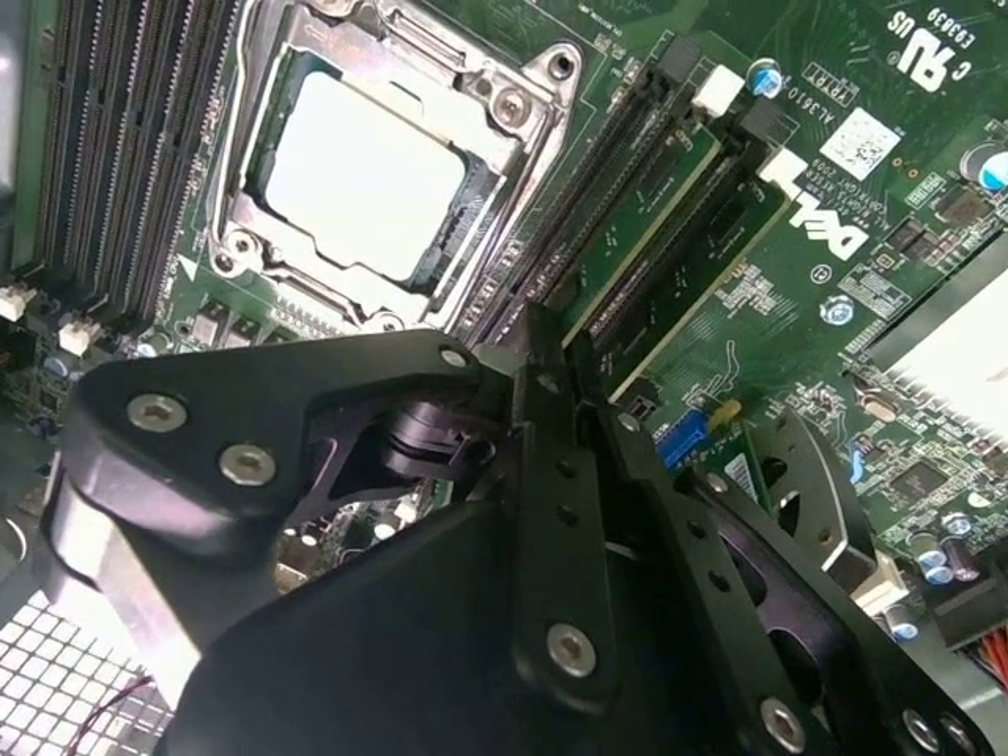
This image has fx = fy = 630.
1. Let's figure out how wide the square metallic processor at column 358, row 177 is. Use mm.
Close to 44mm.
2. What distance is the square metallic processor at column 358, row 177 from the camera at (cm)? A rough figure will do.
15cm.
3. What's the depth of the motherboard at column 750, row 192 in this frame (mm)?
I'd estimate 135mm.
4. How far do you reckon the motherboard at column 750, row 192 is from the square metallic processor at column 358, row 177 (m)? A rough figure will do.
Close to 0.09m.
